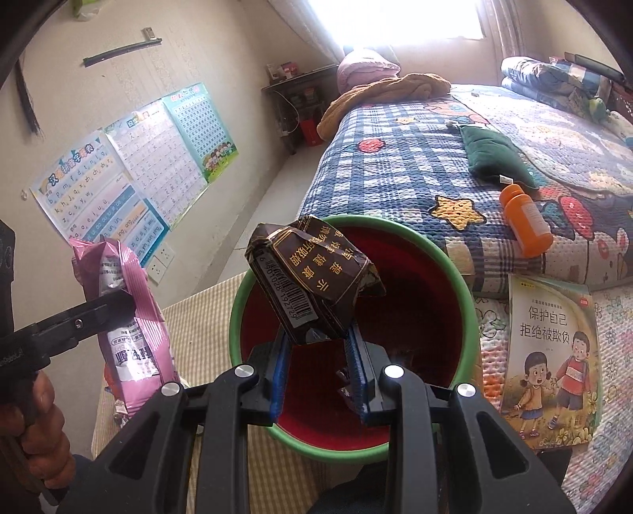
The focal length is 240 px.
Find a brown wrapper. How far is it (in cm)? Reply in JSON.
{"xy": [311, 273], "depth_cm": 9.8}
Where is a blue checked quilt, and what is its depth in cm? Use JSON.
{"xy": [394, 161], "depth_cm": 51.3}
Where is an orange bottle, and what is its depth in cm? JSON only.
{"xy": [522, 214], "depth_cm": 26.1}
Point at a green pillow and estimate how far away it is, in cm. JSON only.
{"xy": [493, 155], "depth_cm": 38.2}
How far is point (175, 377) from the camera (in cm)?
12.6
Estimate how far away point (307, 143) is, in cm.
216.0
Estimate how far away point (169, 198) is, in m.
0.957
